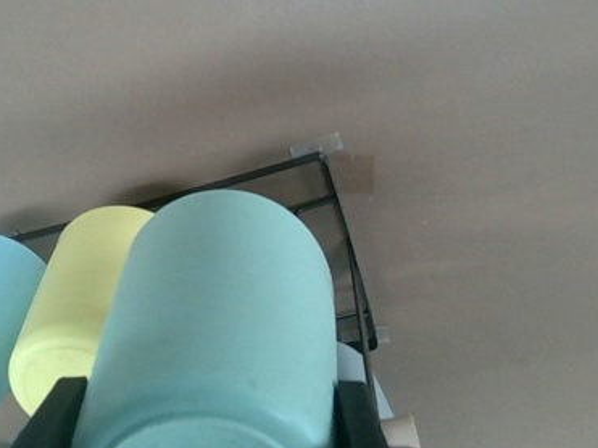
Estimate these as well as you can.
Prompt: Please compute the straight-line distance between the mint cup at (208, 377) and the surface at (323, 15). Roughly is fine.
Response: roughly 10 inches

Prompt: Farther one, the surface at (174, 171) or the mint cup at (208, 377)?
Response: the surface at (174, 171)

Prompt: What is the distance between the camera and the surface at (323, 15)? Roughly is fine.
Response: roughly 13 inches

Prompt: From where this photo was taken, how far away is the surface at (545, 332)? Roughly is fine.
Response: roughly 16 inches

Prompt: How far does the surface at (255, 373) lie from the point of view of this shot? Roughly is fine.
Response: roughly 5 inches

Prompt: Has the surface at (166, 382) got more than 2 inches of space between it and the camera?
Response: yes

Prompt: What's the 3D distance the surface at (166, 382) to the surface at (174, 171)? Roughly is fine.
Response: roughly 10 inches

